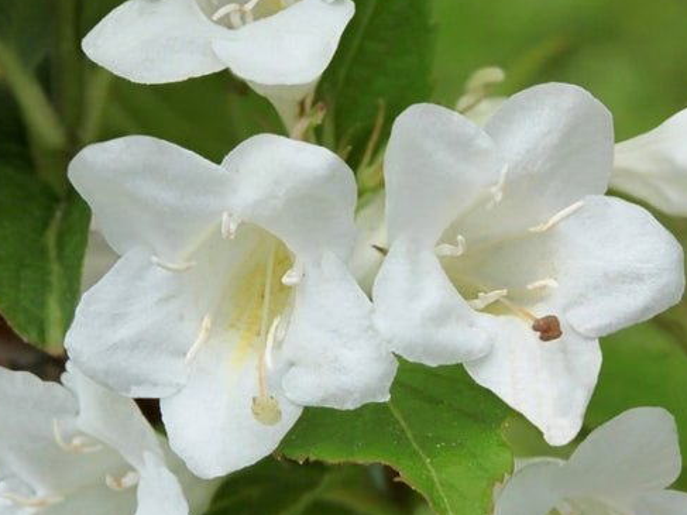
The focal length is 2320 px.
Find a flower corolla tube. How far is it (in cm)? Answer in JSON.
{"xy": [517, 250], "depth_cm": 24.8}
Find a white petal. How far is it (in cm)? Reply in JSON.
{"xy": [150, 194], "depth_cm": 23.4}
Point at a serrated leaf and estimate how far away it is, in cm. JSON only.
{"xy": [387, 24], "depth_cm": 25.4}
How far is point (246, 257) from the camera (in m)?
0.249
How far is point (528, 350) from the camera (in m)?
0.232
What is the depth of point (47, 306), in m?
0.244
